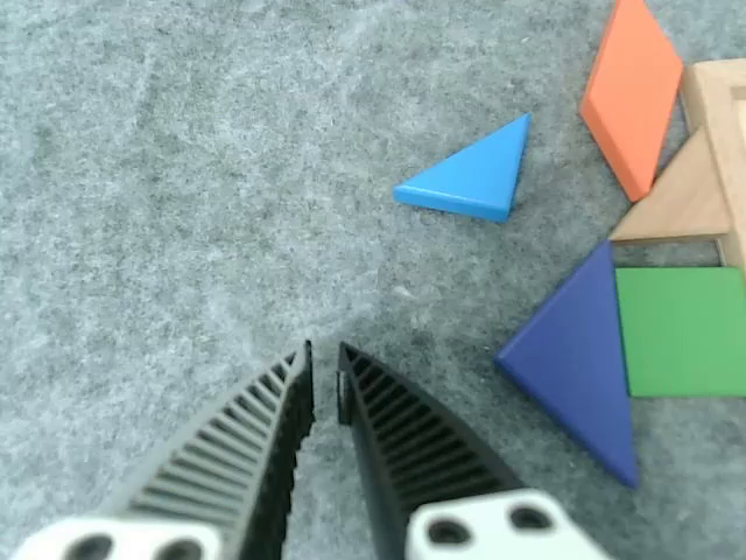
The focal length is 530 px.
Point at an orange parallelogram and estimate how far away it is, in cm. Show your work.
Position in the image: (633, 88)
Endpoints: (586, 86), (671, 110)
Span in the image = √((671 - 586)² + (110 - 86)²) = 88 px
Actual span ≈ 2.6 cm
Depth = focal length · actual span / span in the image = 530 · 2.6 / 88 = 15.7 cm
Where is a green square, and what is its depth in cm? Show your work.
Position in the image: (682, 330)
Endpoints: (680, 267), (680, 396)
Span in the image = 396 - 267 = 129 px
Actual span ≈ 3.5 cm
Depth = focal length · actual span / span in the image = 530 · 3.5 / 129 = 14.4 cm
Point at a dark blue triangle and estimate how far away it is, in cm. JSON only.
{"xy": [579, 356], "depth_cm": 14.3}
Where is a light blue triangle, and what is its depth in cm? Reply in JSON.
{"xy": [467, 180], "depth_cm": 15.4}
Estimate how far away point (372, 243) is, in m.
0.162
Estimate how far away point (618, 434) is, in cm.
14.0
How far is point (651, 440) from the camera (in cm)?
15.0
